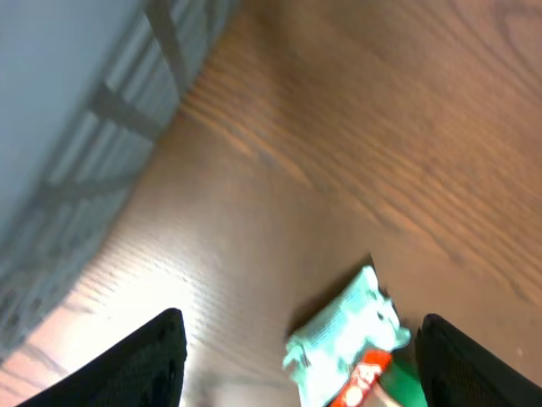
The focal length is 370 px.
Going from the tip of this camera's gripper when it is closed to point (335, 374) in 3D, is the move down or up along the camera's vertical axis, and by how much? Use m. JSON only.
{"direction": "down", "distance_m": 0.121}

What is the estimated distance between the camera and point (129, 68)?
129 millimetres

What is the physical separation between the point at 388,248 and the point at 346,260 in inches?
1.80

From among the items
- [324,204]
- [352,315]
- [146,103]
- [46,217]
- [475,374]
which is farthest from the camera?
[324,204]

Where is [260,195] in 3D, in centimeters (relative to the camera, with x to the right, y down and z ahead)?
(-0.9, -0.8, 34.2)

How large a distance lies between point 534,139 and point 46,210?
435mm

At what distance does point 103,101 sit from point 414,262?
326 mm

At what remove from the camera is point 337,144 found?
34.7cm

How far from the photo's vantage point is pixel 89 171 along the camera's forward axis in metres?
0.151

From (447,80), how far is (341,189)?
15.5cm

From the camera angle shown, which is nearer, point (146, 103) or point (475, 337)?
point (146, 103)

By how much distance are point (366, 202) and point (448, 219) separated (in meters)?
0.092

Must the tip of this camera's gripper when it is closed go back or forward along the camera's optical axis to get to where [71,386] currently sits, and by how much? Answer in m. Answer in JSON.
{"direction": "back", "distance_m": 0.033}

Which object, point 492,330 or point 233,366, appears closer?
point 233,366

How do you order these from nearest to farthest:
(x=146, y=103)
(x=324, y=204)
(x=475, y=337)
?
(x=146, y=103) → (x=324, y=204) → (x=475, y=337)

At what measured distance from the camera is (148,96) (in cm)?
17.5

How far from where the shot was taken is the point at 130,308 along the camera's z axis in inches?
13.28

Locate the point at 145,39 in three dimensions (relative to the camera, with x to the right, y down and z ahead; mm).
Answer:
(-43, -56, 128)

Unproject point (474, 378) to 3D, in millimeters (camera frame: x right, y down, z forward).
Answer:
(37, 31, 62)

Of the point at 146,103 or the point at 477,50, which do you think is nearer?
the point at 146,103

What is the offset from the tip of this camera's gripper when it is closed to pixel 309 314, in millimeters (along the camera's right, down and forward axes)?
(32, 74, 259)

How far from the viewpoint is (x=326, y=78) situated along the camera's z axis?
13.46 inches

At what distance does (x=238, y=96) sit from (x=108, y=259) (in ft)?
0.605

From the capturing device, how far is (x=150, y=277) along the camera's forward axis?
337 millimetres

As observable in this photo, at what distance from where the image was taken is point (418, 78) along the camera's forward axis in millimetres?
351

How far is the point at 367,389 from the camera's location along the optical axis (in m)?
0.327

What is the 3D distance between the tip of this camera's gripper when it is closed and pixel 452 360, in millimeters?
39
